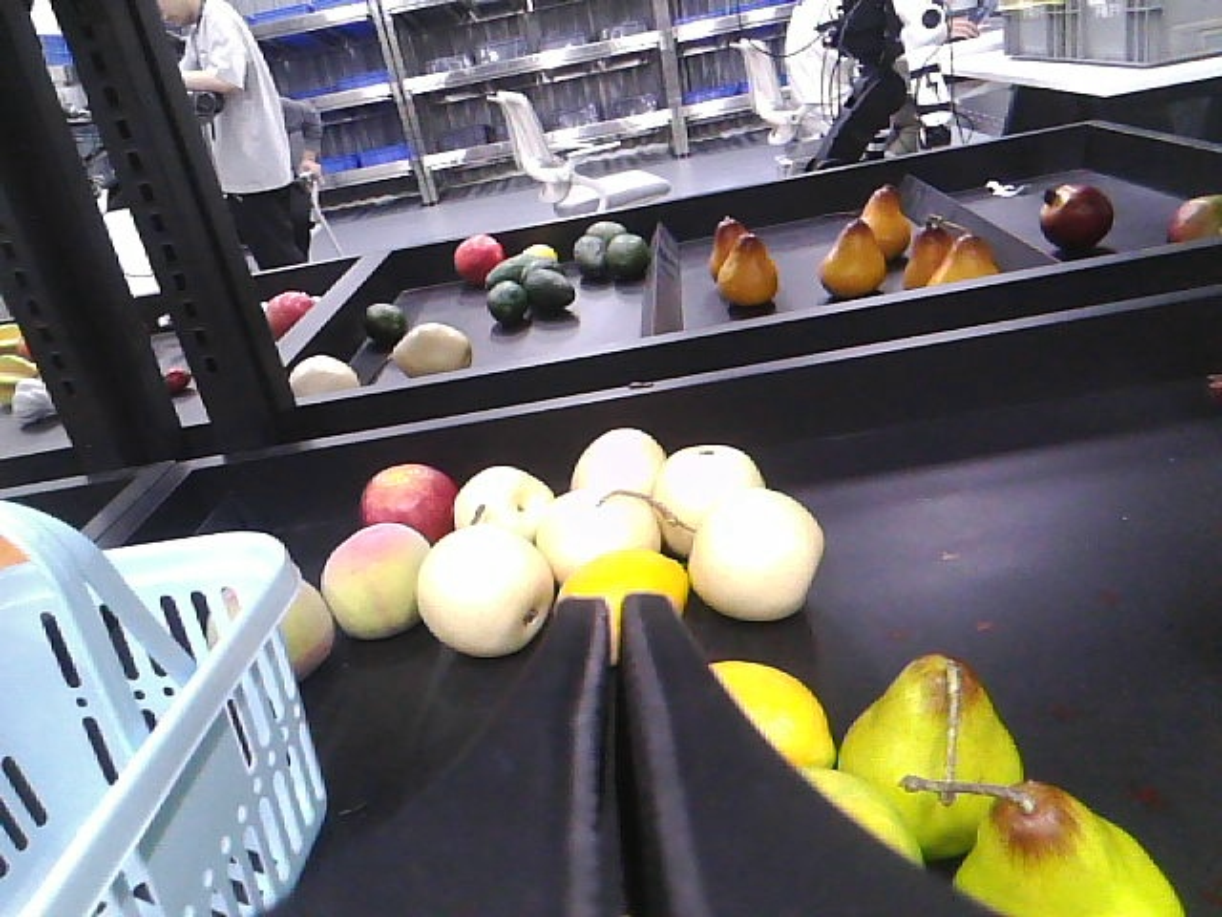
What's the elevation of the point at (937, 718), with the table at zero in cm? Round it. 8 cm
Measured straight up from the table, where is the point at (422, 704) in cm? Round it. 0 cm
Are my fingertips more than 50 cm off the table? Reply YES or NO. NO
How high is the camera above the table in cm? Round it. 36 cm
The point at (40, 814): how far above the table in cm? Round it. 3 cm
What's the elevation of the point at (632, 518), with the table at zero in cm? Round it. 6 cm
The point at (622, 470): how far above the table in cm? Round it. 6 cm
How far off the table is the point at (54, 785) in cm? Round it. 4 cm
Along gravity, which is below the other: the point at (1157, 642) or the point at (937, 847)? the point at (1157, 642)
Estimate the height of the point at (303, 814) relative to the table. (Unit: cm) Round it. 3 cm
